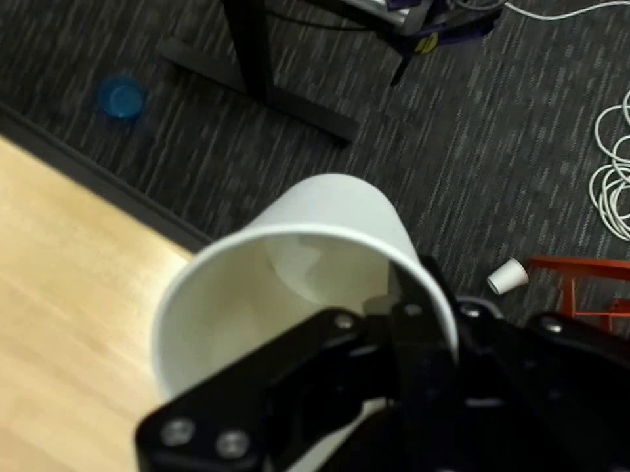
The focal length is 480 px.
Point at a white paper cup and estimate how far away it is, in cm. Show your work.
Location: (508, 277)
Edges: (493, 290), (522, 267)
Size in pixels = √((522 − 493)² + (290 − 267)²) = 37 px
Actual size ≈ 10.7 cm
Distance = focal length × actual size / size in pixels = 480 × 10.7 / 37 = 138.8 cm
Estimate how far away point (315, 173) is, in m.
1.40
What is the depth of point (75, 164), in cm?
135.1
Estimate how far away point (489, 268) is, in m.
1.46
